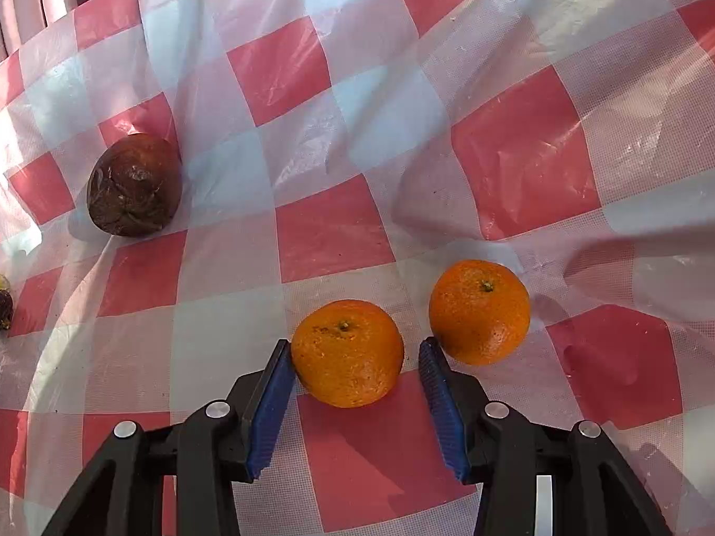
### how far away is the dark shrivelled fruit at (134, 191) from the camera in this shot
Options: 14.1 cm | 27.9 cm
14.1 cm

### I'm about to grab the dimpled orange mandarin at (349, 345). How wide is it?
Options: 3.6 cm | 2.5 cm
3.6 cm

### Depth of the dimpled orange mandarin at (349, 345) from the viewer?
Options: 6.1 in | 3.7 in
3.7 in

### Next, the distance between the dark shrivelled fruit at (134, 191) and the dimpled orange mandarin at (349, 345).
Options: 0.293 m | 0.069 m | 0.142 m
0.142 m

